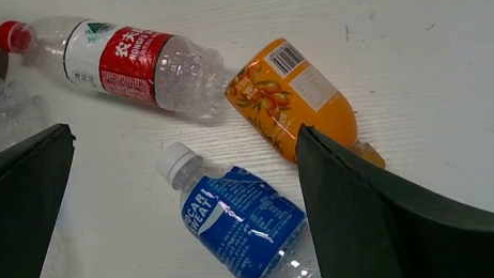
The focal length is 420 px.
Of the blue label and the red cap at pixel 14,34, the object closer to the gripper's fingertips is the blue label.
Best lateral move for the gripper to line up with the orange bottle: right.
the on-screen vertical direction for getting the orange bottle to the red cap at pixel 14,34 is up
